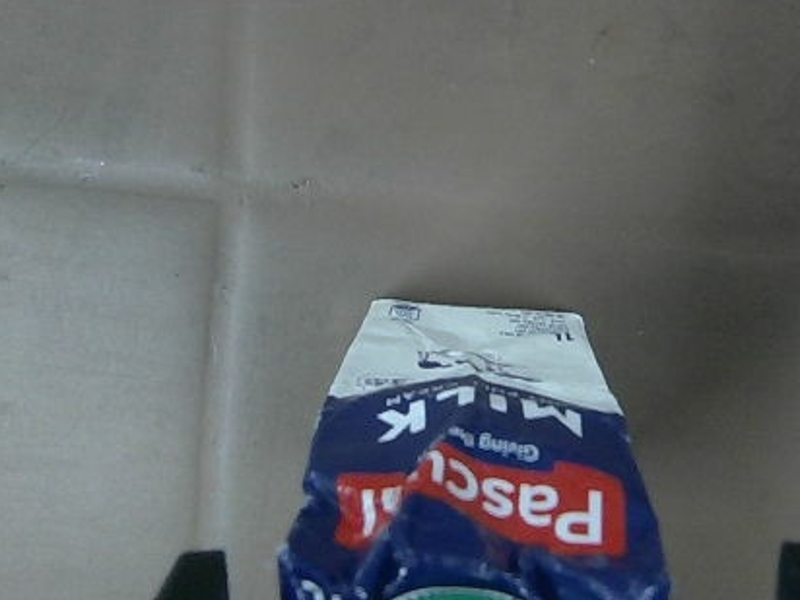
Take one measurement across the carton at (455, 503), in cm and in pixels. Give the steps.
Actual span: about 6.2 cm
Opposite edges: (303, 503), (651, 503)
Span in the image = 651 - 303 = 348 px
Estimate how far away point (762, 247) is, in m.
0.32
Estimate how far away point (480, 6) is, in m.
0.31
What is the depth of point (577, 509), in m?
0.16
